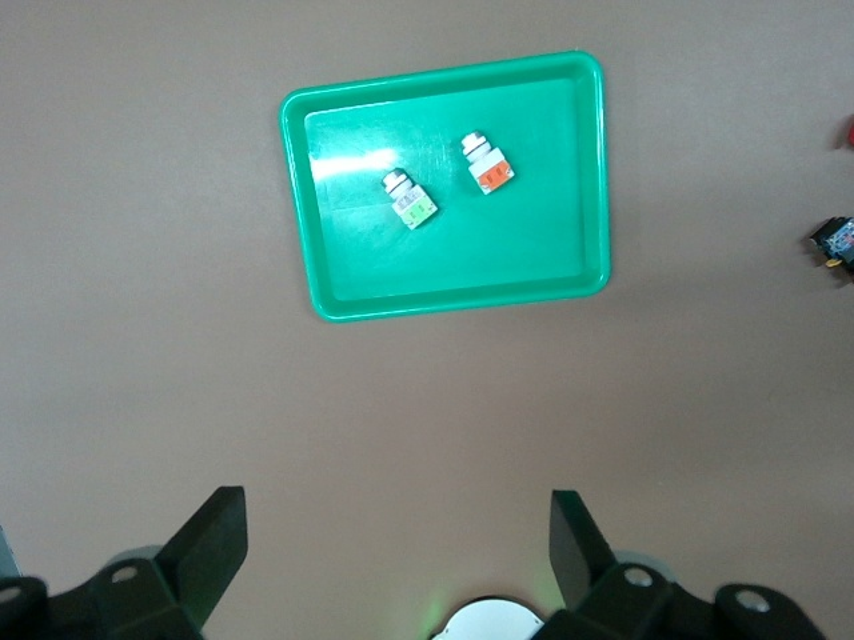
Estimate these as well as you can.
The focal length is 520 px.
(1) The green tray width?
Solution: 33.6 cm
